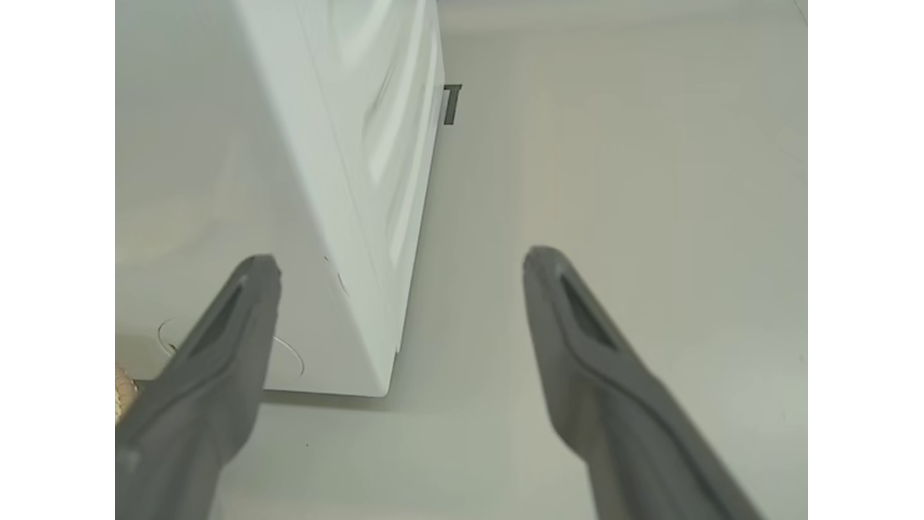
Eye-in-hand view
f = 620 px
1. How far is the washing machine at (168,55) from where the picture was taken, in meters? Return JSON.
{"estimate_m": 0.240}
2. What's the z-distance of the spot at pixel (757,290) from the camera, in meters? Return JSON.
{"estimate_m": 0.555}
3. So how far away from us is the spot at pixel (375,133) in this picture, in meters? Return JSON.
{"estimate_m": 0.413}
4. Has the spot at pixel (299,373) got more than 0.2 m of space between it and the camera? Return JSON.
{"estimate": true}
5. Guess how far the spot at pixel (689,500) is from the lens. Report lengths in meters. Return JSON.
{"estimate_m": 0.075}
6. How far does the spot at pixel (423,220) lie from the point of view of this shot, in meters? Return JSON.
{"estimate_m": 0.636}
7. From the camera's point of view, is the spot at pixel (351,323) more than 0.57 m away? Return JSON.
{"estimate": false}
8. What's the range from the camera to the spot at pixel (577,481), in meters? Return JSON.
{"estimate_m": 0.466}
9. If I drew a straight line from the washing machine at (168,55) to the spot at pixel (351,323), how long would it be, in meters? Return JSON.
{"estimate_m": 0.211}
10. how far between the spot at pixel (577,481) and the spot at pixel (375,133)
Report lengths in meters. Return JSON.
{"estimate_m": 0.282}
